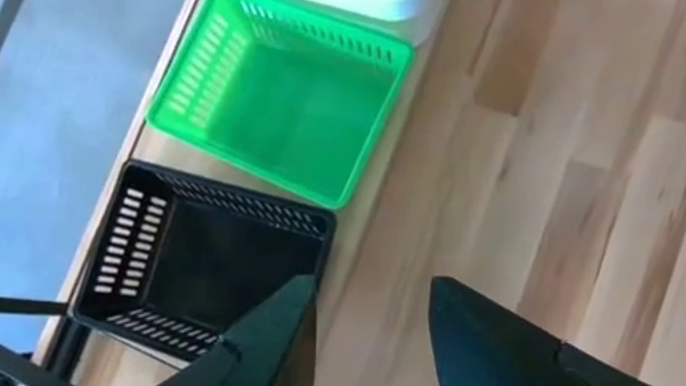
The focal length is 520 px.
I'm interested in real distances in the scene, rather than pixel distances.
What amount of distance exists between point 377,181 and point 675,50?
241 mm

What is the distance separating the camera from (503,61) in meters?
0.41

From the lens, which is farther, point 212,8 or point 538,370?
point 212,8

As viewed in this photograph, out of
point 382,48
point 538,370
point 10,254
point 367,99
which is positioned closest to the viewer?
point 538,370

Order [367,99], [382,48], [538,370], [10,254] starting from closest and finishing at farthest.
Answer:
[538,370] < [382,48] < [367,99] < [10,254]

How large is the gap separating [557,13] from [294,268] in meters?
0.29

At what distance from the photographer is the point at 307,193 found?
32.1 cm

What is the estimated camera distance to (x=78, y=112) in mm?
1525

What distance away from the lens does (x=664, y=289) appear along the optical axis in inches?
13.96

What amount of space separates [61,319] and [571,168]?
42.9 centimetres

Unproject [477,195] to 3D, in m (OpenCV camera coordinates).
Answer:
(0.102, 0.002, 0.395)

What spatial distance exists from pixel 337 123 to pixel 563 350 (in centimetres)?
34.0

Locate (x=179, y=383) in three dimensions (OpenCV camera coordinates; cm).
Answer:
(-2.0, 2.3, 6.1)

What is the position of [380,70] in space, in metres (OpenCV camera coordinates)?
(0.027, -0.089, 0.381)

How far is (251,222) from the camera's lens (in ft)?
1.27

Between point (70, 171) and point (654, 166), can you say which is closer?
point (654, 166)

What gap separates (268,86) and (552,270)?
0.836ft

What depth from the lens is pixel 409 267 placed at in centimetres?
39.4

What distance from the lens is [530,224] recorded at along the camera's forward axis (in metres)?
0.38

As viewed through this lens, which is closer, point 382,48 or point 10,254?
point 382,48

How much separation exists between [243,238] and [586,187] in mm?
256

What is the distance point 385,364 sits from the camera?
0.38m

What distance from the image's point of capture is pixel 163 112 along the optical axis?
0.36m
